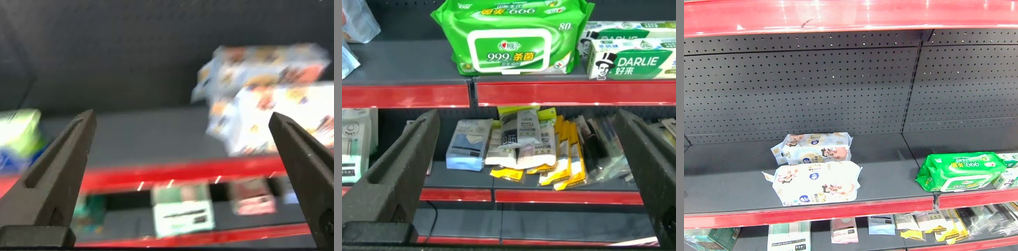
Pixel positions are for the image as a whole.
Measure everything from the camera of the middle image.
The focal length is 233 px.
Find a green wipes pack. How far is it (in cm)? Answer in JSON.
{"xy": [513, 38], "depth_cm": 31.9}
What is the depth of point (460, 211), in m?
1.03
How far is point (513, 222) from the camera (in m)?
0.99
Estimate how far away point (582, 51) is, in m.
0.39
